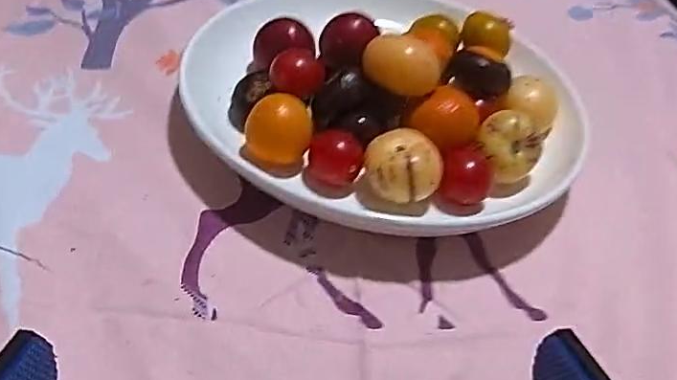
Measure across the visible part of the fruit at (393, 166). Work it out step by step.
Actual size ≈ 3.9 cm
Endpoints: (365, 166), (441, 166)
Size in the image = 441 − 365 = 76 px
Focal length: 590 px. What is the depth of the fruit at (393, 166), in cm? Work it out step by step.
Depth = focal length × actual size / size in the image = 590 × 3.9 / 76 = 30.3 cm
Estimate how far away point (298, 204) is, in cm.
27.5
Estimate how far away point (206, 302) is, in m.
0.26
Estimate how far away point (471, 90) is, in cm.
34.5
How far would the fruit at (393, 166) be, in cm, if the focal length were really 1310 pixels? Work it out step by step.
Depth = focal length × actual size / size in the image = 1310 × 3.9 / 76 = 67.2 cm
